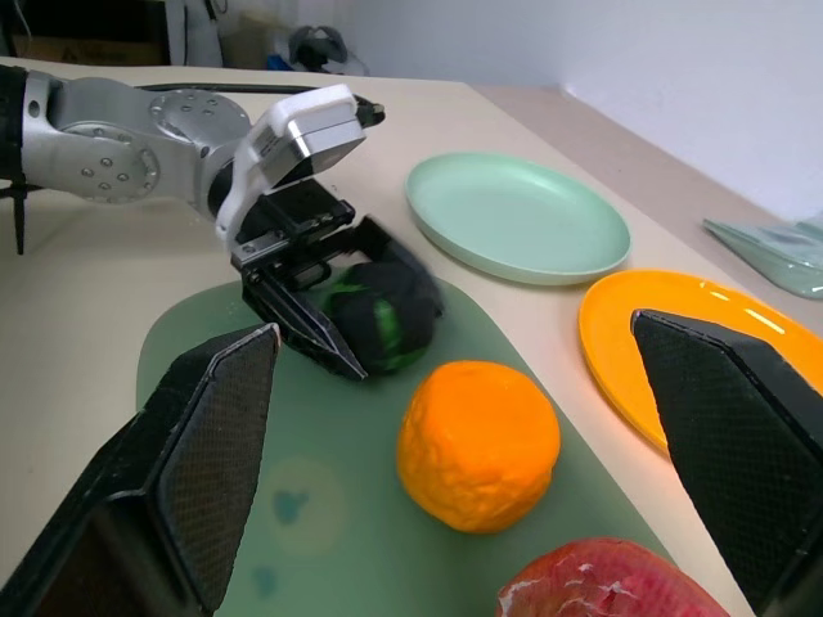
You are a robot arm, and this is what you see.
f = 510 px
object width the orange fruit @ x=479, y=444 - 6.5 cm
